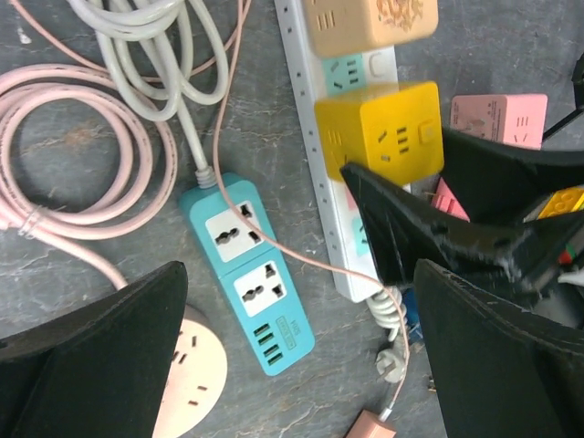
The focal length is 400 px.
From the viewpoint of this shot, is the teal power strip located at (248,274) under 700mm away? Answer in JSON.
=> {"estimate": true}
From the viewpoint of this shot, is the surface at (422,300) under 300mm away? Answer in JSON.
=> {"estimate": true}
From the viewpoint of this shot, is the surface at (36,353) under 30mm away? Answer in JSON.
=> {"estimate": false}
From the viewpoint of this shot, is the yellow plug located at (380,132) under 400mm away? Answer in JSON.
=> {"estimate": true}
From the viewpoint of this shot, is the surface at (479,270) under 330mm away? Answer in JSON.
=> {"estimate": true}
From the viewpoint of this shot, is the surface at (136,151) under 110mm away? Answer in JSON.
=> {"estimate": false}
